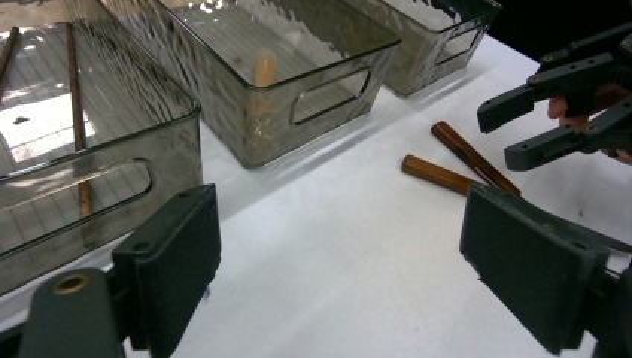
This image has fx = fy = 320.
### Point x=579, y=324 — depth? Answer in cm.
Approx. 6.6 centimeters

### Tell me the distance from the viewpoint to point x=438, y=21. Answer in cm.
Approx. 43.1 centimeters

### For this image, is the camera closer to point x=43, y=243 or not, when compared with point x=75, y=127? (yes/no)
Yes

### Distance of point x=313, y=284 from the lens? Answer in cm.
Approx. 20.3 centimeters

